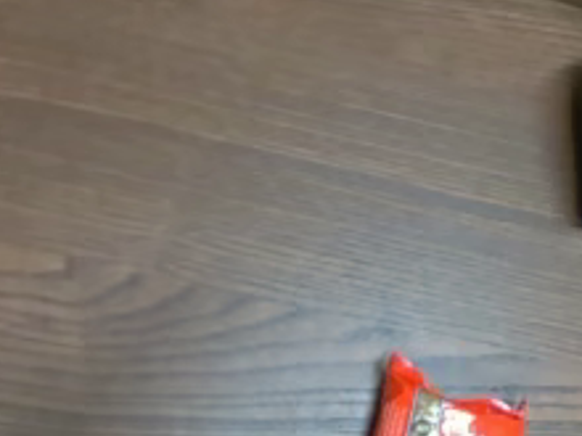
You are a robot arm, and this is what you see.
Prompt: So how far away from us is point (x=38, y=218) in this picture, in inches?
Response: Point (x=38, y=218) sits about 20.0 inches away.

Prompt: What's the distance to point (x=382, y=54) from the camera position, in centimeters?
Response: Around 56.3 centimeters.

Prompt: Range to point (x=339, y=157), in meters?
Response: Depth: 0.538 meters.

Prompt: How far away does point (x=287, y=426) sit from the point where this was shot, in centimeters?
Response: Close to 48.6 centimeters.

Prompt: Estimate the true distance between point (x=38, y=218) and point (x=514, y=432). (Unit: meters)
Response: Close to 0.293 meters.

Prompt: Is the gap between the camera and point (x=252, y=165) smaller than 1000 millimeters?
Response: yes

